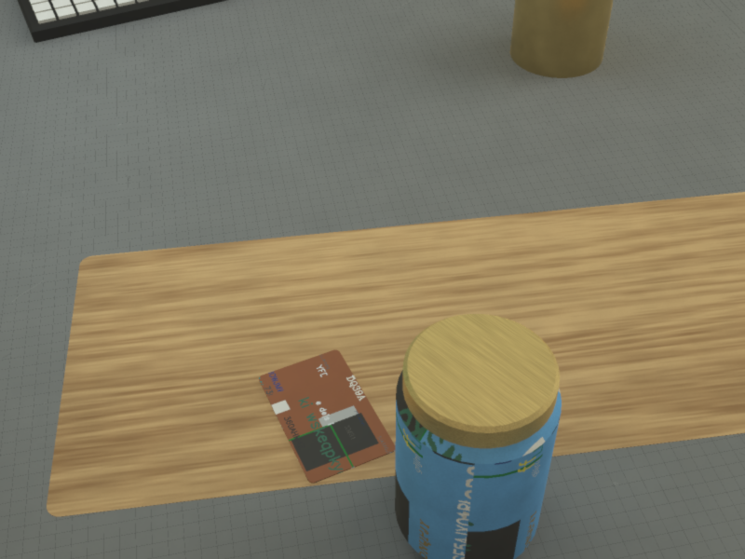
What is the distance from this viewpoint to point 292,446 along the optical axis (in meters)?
0.532

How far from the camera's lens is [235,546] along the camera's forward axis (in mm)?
487

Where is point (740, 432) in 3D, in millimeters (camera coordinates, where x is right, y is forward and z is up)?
(213, 536, -89)

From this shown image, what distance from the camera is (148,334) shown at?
0.597 meters

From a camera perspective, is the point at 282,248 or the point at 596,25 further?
the point at 596,25

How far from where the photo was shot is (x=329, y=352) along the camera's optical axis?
583mm

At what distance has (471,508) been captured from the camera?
0.428m

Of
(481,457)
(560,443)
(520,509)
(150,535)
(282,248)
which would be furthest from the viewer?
(282,248)

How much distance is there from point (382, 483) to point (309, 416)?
0.062 metres

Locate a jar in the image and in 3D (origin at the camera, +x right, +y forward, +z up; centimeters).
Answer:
(474,437), at (4.4, 39.6, -6.8)

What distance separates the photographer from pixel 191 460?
52.6cm

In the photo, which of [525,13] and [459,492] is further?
[525,13]

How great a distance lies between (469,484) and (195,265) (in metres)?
0.302

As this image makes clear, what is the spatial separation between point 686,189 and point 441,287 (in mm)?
217

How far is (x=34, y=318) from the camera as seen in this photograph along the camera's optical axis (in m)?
0.610

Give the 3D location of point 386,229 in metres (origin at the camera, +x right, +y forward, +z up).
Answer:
(0.010, 0.670, 0.036)

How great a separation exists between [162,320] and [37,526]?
0.518ft

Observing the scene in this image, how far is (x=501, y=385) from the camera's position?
16.11 inches
